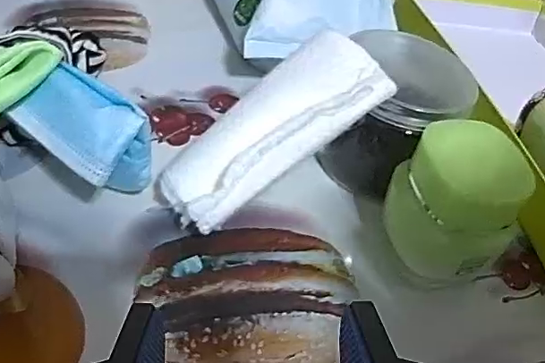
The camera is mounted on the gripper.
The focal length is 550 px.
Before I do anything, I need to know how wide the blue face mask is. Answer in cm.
4 centimetres.
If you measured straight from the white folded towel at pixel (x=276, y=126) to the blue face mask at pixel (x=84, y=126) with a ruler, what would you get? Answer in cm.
8 centimetres.
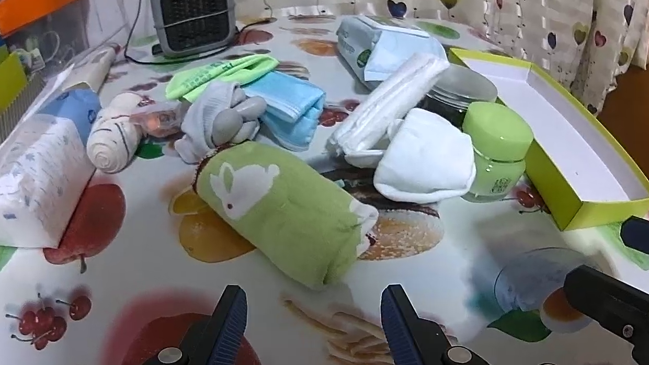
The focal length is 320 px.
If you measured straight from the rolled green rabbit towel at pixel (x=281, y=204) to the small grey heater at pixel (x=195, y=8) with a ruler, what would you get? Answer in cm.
36 centimetres.
